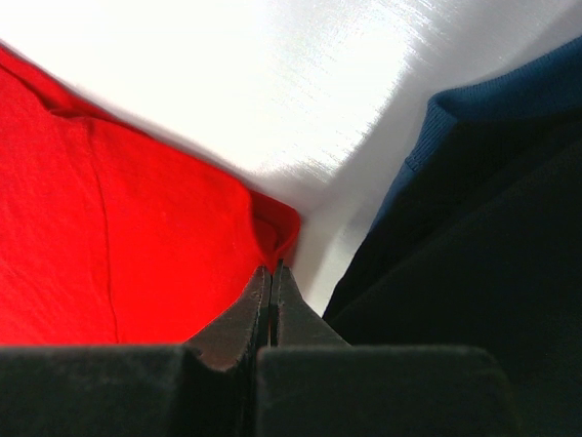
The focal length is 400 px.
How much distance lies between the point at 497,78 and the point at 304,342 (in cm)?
8.5

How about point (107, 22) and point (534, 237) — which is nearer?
point (534, 237)

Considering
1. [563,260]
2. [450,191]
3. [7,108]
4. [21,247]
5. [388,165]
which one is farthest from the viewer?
[21,247]

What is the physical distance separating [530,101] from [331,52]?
5.7cm

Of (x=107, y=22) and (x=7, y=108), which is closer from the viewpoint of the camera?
(x=107, y=22)

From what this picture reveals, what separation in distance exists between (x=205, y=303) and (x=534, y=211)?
0.542 feet

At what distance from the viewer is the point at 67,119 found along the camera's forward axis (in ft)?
0.599

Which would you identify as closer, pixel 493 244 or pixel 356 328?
pixel 493 244

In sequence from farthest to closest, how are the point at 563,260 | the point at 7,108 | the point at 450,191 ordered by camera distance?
the point at 7,108 > the point at 450,191 > the point at 563,260

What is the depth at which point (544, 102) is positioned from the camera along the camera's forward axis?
0.331 feet

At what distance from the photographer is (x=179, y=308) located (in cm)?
22.4

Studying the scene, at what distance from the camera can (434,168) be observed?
114 mm

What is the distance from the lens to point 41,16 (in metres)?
0.162

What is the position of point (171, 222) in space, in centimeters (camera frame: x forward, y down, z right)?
(19.0, 0.2, -5.6)

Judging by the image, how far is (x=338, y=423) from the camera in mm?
30

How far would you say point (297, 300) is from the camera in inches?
4.34

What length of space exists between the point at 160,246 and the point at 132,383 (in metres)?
0.179

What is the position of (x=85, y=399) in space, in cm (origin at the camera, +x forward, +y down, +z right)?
(3.2, 1.4, -1.6)

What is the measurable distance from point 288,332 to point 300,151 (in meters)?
0.077

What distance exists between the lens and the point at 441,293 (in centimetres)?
10.4

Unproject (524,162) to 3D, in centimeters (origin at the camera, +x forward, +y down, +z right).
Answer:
(9.4, -1.3, 5.5)

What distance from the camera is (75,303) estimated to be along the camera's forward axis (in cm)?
27.9

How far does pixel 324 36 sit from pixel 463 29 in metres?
0.039
